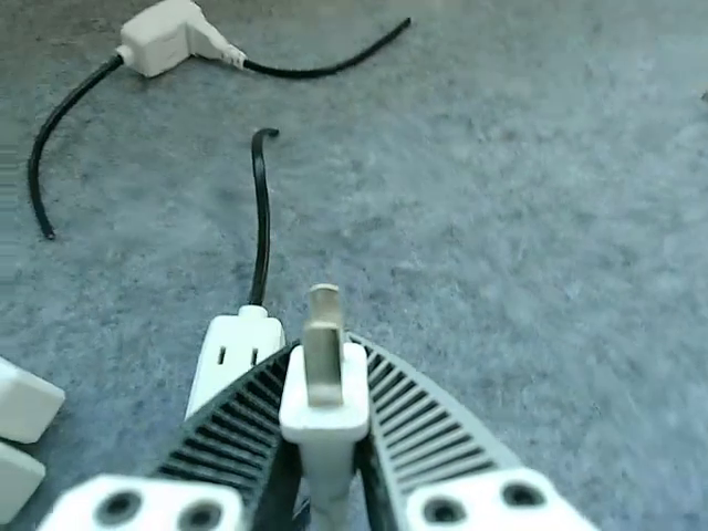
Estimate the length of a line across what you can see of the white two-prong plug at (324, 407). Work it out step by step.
True size ≈ 1.7 cm
Opposite edges: (280, 407), (368, 407)
Apparent size = 368 − 280 = 88 px
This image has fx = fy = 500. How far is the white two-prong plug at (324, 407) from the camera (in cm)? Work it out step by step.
Distance from the camera = focal length × true size / apparent size = 500 × 1.7 / 88 = 9.7 cm
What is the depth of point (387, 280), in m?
0.221
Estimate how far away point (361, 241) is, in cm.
23.3
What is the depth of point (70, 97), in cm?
26.6
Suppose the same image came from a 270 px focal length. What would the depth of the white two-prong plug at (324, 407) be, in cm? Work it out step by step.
Distance from the camera = focal length × true size / apparent size = 270 × 1.7 / 88 = 5.2 cm
